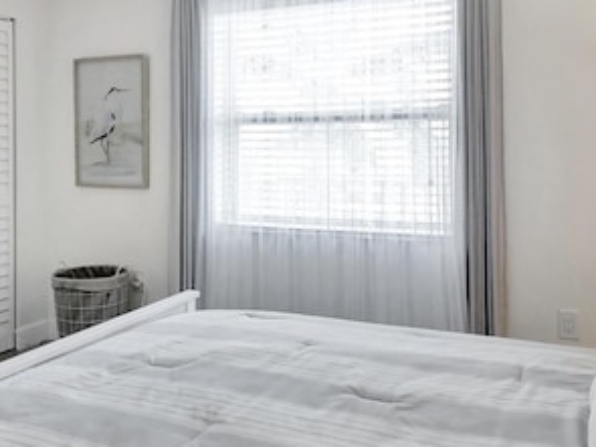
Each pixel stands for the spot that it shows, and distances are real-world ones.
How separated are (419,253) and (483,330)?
1.45 ft

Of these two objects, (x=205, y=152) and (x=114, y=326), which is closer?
(x=114, y=326)

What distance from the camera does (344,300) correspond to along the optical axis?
3.28 metres

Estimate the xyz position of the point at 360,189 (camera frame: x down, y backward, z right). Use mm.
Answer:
(-178, -3205, 303)

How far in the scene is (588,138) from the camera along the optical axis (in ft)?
9.47

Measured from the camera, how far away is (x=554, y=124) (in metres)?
2.92

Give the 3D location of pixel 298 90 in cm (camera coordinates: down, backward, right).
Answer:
(-70, -327, -1)

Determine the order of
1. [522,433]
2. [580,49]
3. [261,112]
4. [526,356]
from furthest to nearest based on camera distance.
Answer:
[261,112] → [580,49] → [526,356] → [522,433]

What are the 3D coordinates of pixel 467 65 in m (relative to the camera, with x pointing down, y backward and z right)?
(-0.73, -2.93, 0.77)

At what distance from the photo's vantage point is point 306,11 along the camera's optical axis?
3.21 m

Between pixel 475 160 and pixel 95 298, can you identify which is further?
pixel 95 298

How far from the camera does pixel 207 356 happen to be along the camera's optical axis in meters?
1.80

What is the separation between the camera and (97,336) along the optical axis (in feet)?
6.73

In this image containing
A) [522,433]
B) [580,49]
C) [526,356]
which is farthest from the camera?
[580,49]

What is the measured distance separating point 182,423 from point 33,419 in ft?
1.06

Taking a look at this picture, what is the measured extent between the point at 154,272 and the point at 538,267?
82.8 inches

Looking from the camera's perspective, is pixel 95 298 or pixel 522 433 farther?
pixel 95 298

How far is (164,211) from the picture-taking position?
12.3 ft

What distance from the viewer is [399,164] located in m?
3.13

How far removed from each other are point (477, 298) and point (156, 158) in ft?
6.39

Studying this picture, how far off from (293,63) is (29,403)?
2.27 m

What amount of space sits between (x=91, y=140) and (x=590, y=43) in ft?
9.13

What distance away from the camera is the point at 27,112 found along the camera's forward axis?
3897 millimetres
